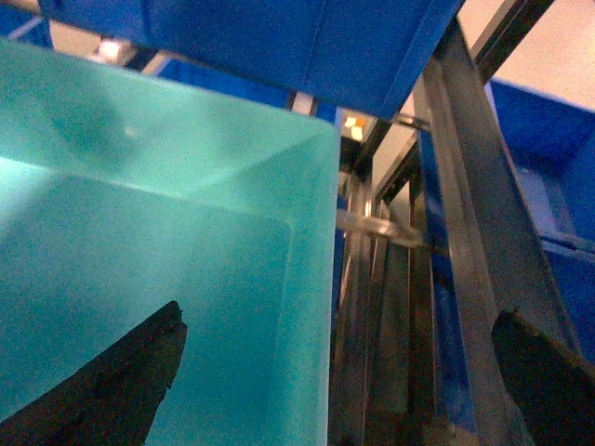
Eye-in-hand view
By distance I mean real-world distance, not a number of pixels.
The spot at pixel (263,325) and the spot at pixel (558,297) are 8in apart.
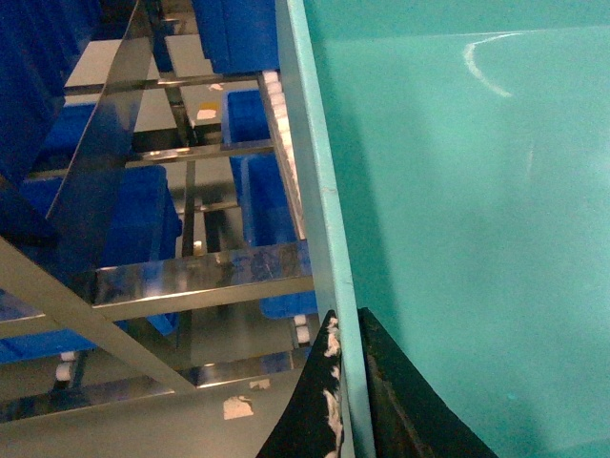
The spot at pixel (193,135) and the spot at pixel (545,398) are 41in apart.
